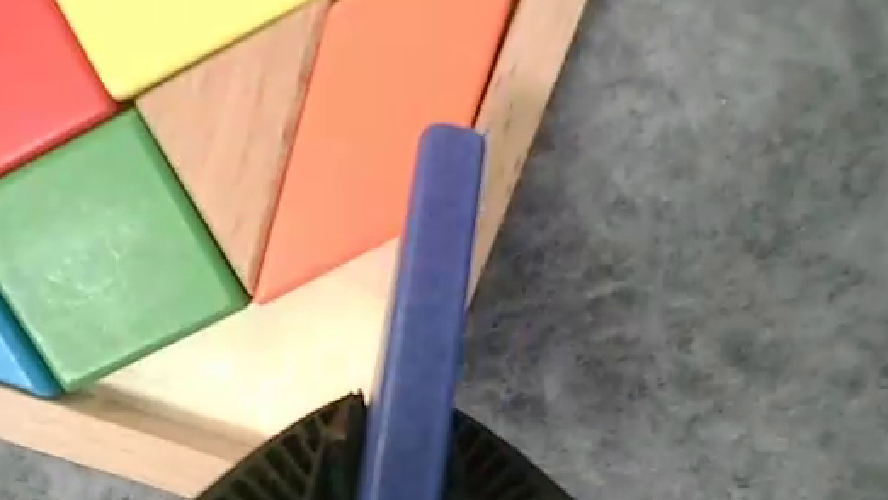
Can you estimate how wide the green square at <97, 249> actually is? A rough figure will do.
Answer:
4 cm
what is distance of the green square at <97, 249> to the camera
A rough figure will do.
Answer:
13 cm
